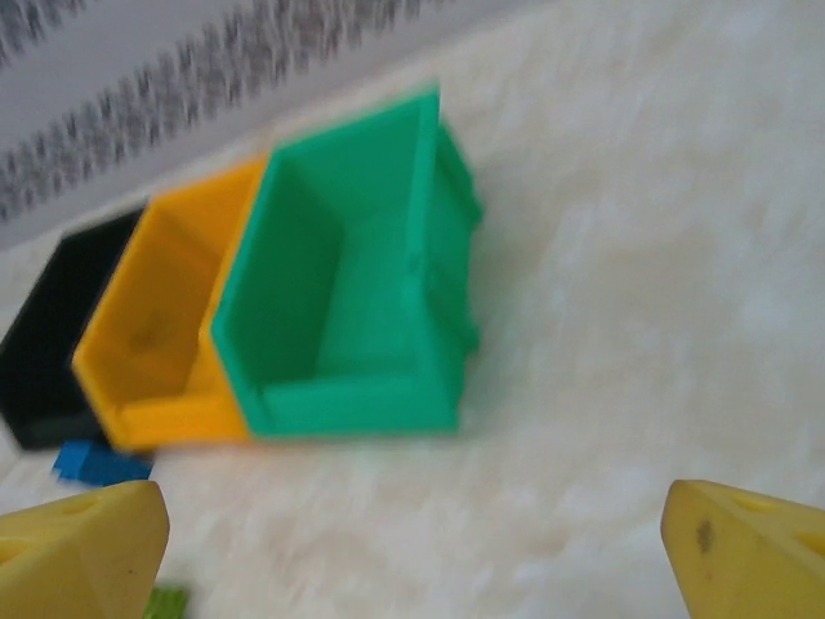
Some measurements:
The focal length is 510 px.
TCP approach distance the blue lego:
177 millimeters
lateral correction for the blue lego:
204 millimeters to the left
